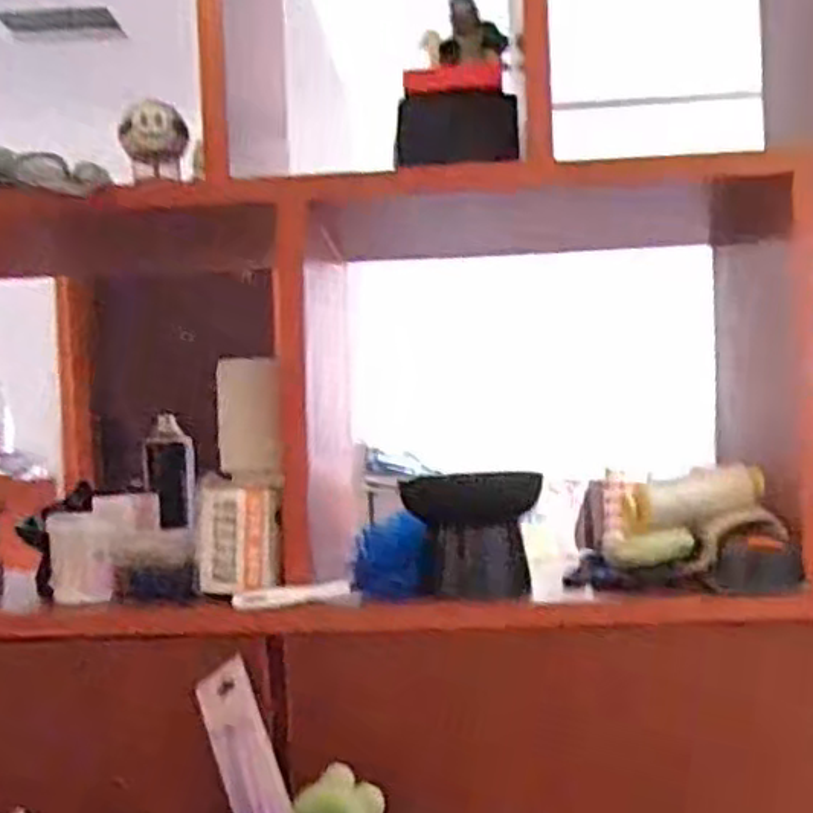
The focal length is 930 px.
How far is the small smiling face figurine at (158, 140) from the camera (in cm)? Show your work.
Edges: (153, 98), (153, 179)
Actual span ≈ 7.6 cm
Span in pixels = 179 − 98 = 81 px
Depth = focal length × actual span ÷ span in pixels = 930 × 7.6 ÷ 81 = 87.3 cm
